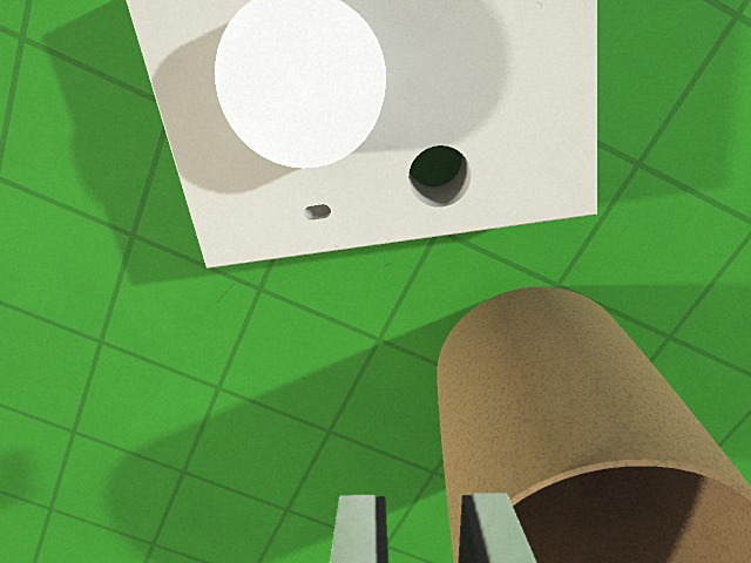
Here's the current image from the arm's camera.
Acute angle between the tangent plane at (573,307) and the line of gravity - 2°
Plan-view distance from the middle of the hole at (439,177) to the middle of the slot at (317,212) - 4 cm
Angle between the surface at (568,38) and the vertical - 90°
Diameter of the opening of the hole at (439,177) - 2 cm
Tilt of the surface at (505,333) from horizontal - 89°
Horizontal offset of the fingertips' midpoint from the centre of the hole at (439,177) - 5 cm
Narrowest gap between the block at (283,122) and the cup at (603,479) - 3 cm
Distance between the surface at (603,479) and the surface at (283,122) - 17 cm
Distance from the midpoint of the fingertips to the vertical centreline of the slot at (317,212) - 5 cm
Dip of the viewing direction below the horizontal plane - 66°
